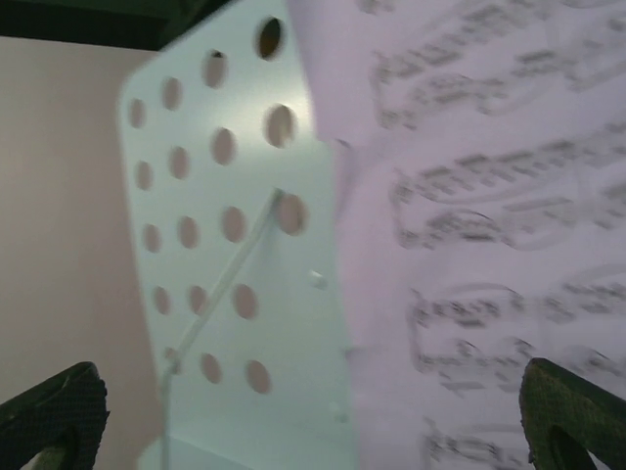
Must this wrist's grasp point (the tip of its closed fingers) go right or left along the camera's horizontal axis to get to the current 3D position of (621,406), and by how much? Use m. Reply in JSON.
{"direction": "right", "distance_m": 0.050}

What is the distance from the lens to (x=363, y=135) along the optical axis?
16.7 centimetres

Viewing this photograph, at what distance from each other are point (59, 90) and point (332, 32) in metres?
0.632

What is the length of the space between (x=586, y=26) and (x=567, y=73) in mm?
13

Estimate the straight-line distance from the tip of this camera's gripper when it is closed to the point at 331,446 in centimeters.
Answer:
12.3

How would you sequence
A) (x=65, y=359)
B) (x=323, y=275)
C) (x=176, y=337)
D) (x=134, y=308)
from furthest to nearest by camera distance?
(x=134, y=308)
(x=65, y=359)
(x=176, y=337)
(x=323, y=275)

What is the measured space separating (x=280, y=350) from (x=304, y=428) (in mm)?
41

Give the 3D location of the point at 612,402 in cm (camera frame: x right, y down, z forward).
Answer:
(5.1, 2.8, 7.1)

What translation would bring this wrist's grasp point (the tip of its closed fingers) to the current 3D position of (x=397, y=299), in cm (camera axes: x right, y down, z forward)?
(3.1, -1.1, 6.4)

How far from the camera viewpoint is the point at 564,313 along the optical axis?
12.4 centimetres

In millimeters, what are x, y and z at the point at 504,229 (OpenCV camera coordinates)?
(62, -2, 137)

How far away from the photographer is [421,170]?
15.4cm

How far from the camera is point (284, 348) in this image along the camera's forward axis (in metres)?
0.216

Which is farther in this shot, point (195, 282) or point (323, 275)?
point (195, 282)

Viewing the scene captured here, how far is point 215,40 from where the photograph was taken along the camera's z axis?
0.229m

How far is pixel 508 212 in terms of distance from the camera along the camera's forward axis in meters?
0.136

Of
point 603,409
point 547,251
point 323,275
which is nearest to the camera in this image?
point 603,409

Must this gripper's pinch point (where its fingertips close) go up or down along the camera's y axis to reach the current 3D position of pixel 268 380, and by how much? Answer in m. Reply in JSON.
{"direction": "down", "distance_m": 0.044}

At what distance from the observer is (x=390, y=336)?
0.525 ft

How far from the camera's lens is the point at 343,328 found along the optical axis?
183mm

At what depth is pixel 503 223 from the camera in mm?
137

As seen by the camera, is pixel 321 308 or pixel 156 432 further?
pixel 156 432

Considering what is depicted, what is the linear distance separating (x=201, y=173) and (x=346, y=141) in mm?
107

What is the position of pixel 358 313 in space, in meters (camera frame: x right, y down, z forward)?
(0.018, 0.032, 0.169)

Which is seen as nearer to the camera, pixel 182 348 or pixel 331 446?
pixel 331 446

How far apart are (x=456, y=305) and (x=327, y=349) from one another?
2.86 inches

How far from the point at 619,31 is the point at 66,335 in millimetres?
703
